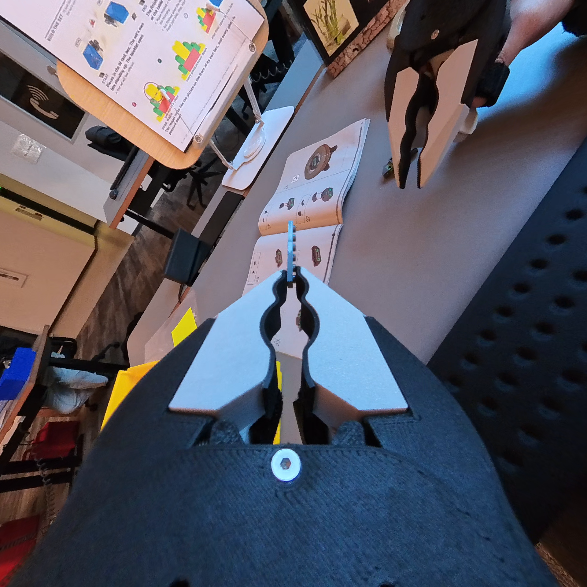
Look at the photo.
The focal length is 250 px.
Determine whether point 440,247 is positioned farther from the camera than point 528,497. Yep
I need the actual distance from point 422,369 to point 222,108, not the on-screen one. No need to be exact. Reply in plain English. 58cm or so.
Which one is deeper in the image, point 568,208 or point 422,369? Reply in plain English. Point 568,208 is the farther one.
